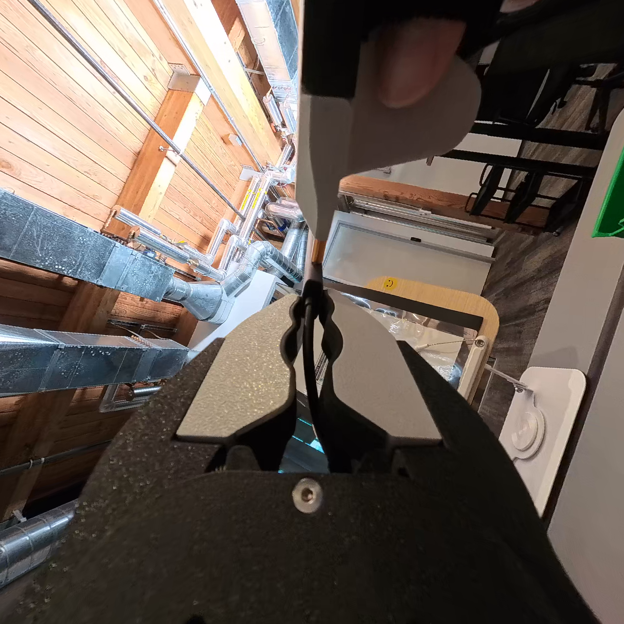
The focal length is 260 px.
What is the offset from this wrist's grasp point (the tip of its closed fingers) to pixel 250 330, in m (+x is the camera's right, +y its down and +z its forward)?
(-0.022, 0.015, -0.046)

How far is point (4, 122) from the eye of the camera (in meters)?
1.559

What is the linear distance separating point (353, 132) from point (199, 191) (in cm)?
343.3

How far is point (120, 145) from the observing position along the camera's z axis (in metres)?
2.139

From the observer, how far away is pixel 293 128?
2.790 meters

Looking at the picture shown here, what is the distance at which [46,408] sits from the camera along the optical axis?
2060mm

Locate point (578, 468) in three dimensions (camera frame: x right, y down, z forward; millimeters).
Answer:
(323, 190, 318)

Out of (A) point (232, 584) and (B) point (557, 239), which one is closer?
(A) point (232, 584)

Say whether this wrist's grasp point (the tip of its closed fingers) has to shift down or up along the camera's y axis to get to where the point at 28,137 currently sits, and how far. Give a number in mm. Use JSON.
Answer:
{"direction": "up", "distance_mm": 1099}

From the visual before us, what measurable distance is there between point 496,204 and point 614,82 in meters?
0.972

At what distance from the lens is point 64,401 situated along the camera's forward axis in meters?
2.120

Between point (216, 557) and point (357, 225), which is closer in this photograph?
point (216, 557)

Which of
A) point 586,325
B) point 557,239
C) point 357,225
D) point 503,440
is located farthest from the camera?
point 357,225

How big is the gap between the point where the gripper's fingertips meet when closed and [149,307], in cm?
330.8

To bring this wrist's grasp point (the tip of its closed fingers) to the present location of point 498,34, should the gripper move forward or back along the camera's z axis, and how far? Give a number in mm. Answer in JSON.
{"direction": "back", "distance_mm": 39}

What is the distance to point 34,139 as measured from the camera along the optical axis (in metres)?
1.694

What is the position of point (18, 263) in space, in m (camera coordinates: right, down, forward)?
(-2.045, -0.338, 1.822)

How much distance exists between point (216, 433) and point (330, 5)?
4.09 inches

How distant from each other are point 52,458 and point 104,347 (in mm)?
1043

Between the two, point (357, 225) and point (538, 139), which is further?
point (357, 225)

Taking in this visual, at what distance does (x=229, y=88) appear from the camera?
2.258m

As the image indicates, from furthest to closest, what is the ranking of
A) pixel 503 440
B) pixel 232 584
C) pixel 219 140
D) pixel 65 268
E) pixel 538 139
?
1. pixel 219 140
2. pixel 538 139
3. pixel 65 268
4. pixel 503 440
5. pixel 232 584

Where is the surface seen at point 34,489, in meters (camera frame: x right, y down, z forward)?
(-2.544, 1.630, 2.399)

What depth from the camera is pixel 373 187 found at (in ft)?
9.717

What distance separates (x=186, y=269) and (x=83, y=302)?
3.905 feet

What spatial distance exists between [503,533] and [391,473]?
21mm

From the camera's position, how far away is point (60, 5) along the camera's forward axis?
1604mm
